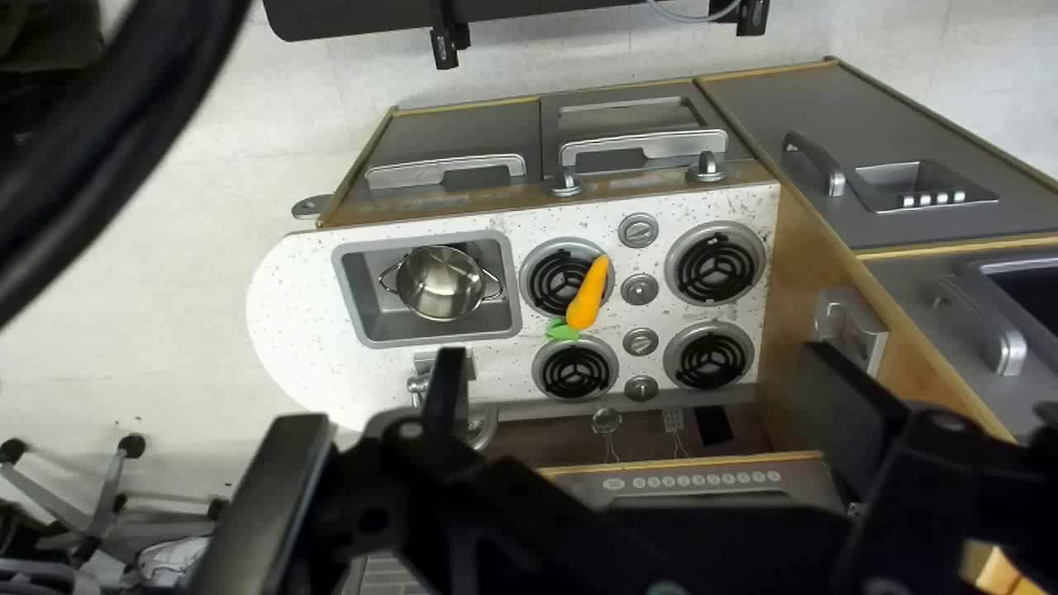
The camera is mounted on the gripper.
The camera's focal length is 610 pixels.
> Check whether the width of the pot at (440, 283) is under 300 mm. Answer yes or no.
yes
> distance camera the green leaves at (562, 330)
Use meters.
It's roughly 0.904 m from the lens.
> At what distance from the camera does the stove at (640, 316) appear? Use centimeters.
That's 89.3 cm.
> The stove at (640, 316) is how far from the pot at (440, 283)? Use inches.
About 11.8 in.
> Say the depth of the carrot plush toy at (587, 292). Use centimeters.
That's 85.1 cm.
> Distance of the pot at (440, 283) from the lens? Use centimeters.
It's about 89.3 cm away.
